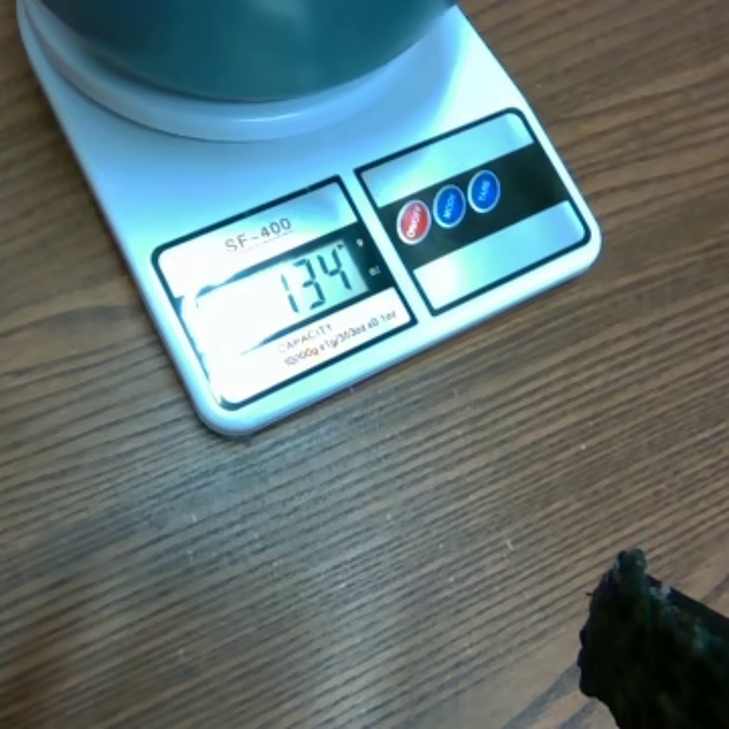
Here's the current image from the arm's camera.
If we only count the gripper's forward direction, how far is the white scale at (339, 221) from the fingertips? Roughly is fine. 14 centimeters
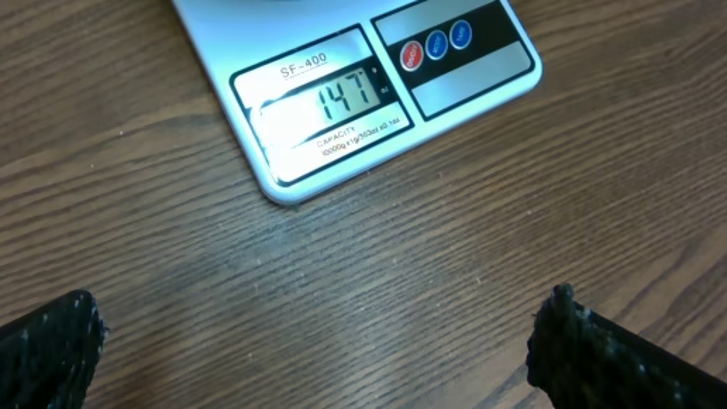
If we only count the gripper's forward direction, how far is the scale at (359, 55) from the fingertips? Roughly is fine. 14 centimeters
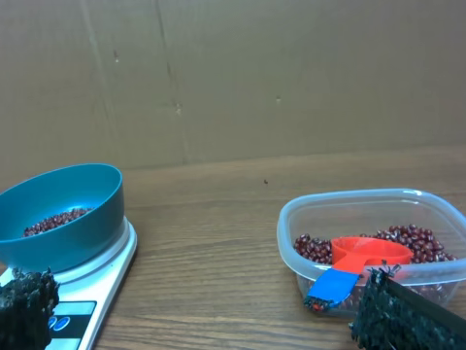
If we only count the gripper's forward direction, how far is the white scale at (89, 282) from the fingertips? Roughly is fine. 19 centimeters
